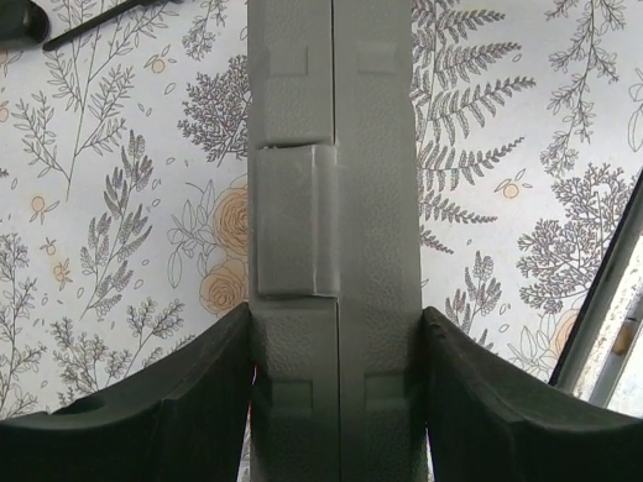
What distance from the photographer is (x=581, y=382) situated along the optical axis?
9.43 inches

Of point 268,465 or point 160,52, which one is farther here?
point 160,52

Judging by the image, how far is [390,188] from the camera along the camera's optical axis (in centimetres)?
12.7

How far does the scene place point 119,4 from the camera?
27.6cm

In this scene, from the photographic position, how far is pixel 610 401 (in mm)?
237

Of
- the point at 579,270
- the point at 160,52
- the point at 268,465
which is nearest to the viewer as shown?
the point at 268,465

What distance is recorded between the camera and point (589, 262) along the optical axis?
23.7cm

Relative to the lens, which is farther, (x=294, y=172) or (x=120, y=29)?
(x=120, y=29)

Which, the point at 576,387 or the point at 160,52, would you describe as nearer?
the point at 576,387

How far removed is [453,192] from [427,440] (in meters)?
0.152

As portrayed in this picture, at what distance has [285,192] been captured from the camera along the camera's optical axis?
4.98 inches

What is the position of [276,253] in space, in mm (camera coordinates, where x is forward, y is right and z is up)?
(125, -11, -3)

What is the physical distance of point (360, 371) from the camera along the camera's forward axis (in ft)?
0.400

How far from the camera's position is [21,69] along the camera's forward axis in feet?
0.942

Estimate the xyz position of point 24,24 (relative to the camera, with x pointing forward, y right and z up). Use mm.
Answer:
(267, -159, 116)

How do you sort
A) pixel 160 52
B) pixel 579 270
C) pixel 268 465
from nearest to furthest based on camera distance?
pixel 268 465 < pixel 579 270 < pixel 160 52

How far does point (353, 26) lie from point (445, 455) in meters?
0.109

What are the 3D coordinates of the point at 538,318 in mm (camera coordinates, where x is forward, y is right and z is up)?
(242, 113, -40)

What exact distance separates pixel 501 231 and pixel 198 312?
17.0cm

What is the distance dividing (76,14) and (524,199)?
268 millimetres

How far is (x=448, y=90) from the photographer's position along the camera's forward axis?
9.72 inches

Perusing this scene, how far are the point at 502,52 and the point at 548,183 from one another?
2.80 inches

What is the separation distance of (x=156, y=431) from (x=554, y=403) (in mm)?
58
